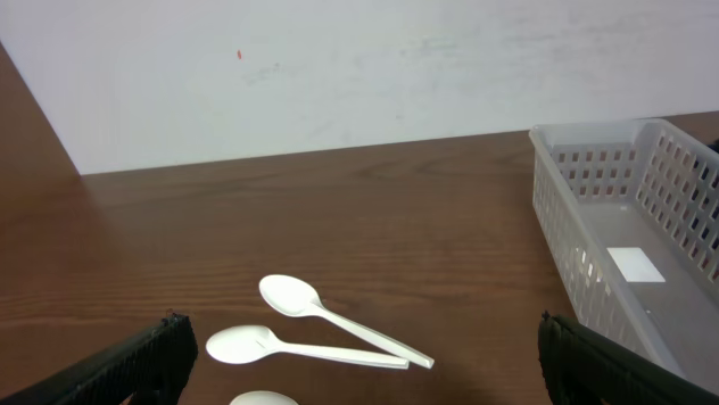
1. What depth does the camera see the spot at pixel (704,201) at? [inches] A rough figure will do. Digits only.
12
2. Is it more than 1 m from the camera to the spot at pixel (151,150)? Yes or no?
No
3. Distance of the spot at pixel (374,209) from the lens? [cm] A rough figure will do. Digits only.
45
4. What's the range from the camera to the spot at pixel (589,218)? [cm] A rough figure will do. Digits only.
38
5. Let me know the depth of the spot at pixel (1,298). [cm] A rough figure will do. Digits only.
39
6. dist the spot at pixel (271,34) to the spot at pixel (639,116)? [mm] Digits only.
583
